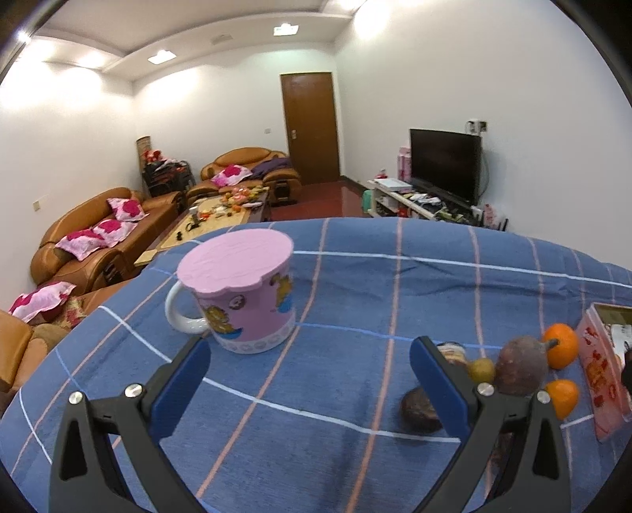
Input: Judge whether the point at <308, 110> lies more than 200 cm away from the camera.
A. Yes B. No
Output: A
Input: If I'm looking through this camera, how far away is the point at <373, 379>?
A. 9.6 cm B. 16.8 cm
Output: B
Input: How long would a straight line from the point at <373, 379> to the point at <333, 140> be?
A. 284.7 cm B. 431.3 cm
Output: B
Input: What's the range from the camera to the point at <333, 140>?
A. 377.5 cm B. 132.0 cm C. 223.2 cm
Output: A
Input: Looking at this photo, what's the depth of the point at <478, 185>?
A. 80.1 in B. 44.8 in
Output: B
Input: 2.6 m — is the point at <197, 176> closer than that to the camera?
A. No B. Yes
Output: A
